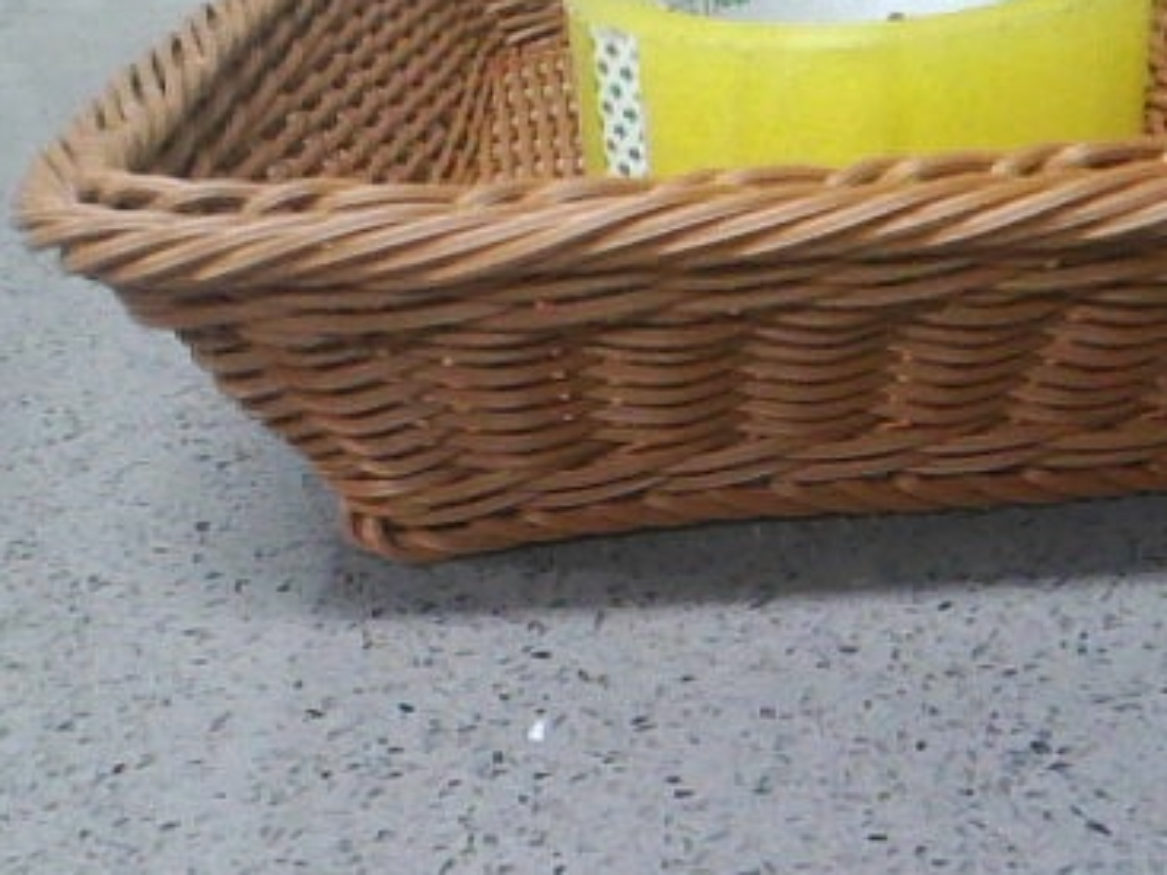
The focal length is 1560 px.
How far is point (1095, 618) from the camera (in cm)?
23.2
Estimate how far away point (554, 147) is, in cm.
39.7
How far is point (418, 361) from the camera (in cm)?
21.6
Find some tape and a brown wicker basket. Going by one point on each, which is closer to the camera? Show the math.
Tape: at (866, 46), depth ≈ 25.6 cm
Brown wicker basket: at (869, 319), depth ≈ 21.3 cm
Compare the depths: 21.3 < 25.6
Closer to the camera: brown wicker basket
